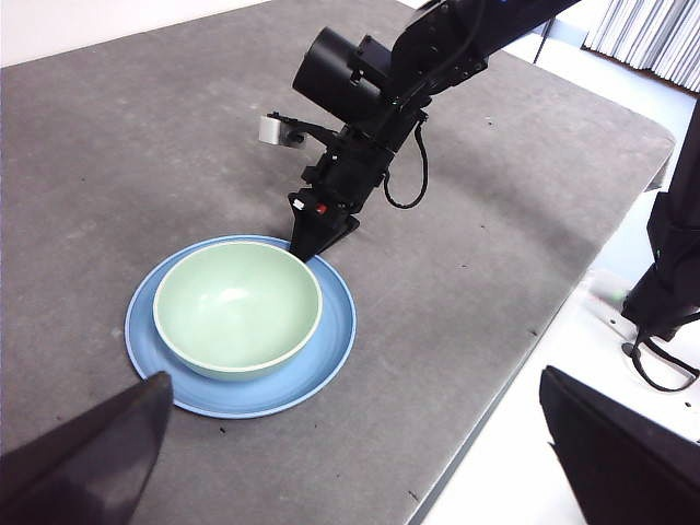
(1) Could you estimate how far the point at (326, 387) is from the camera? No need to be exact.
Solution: 44cm.
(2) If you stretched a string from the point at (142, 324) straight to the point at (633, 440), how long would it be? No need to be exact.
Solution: 43cm.
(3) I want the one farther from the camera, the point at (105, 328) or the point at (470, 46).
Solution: The point at (105, 328).
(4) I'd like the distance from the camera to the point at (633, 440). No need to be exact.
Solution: 9cm.
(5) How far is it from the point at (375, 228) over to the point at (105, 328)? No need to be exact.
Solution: 30cm.
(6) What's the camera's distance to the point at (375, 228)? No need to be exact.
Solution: 59cm.
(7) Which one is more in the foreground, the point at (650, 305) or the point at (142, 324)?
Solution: The point at (142, 324).
